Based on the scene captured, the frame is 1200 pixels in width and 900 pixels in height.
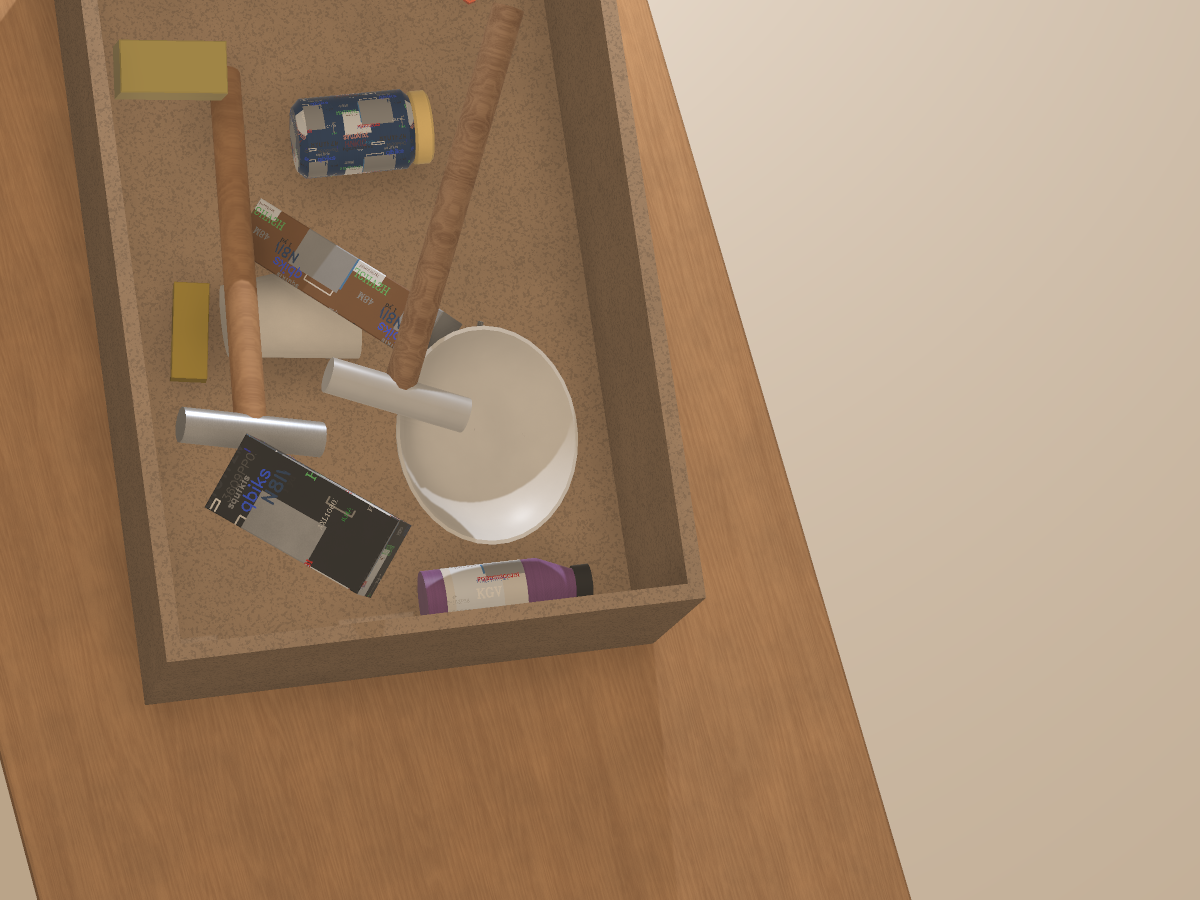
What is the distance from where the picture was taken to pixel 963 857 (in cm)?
430.6

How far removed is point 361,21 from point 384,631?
1.863ft

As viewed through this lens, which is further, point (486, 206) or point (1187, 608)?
point (1187, 608)

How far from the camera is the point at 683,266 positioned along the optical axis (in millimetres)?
3716

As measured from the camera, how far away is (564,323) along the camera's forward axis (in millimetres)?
3687

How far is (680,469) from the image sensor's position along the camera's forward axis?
3.455 metres

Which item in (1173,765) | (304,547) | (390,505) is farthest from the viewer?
(1173,765)

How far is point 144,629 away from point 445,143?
477 millimetres

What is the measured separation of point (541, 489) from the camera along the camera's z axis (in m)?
3.578

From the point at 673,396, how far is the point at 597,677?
0.284 m

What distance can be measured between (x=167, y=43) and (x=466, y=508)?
16.86 inches

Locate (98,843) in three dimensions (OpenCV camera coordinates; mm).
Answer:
(-381, 299, 3550)

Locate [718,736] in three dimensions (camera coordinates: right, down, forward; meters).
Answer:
(0.093, 0.224, 3.646)

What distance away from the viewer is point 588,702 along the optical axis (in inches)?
143.09

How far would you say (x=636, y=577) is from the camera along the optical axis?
11.898ft

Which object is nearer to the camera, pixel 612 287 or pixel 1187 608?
pixel 612 287

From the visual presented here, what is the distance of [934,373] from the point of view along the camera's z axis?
439.2 cm
